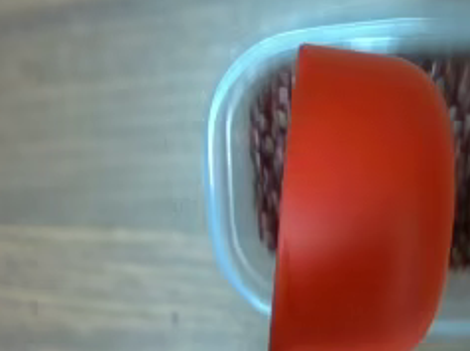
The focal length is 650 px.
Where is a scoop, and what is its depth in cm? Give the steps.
Location: (367, 169)
Edge pixels: (281, 218), (451, 232)
Size in pixels = √((451 - 281)² + (232 - 218)²) = 171 px
True size ≈ 2.8 cm
Depth = focal length · true size / size in pixels = 650 · 2.8 / 171 = 10.6 cm
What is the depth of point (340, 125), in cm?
10.3
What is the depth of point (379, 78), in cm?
10.9
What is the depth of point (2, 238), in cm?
33.6
